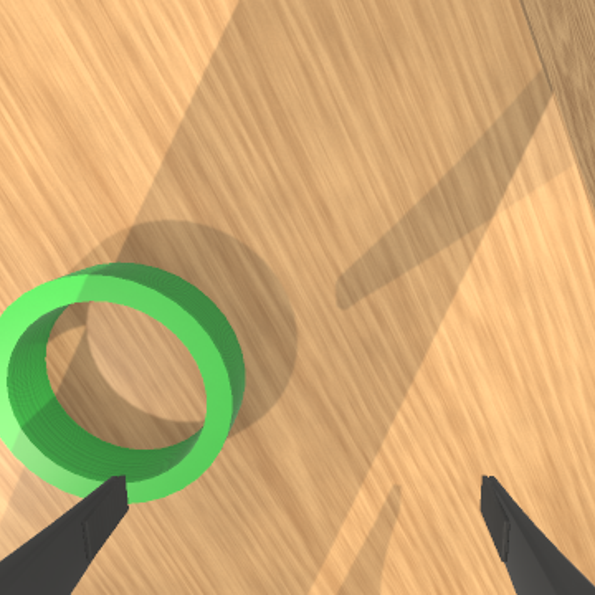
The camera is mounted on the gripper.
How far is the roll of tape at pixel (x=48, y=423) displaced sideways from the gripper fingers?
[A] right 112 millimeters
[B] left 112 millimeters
B
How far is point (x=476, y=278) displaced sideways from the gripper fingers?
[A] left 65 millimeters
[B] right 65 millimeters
B
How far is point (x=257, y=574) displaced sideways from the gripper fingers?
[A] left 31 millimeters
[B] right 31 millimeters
A
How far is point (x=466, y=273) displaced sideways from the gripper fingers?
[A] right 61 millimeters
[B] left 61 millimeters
A
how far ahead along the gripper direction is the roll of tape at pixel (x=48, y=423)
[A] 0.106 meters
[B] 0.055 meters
B
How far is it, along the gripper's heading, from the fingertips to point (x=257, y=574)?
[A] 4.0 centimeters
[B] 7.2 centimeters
B
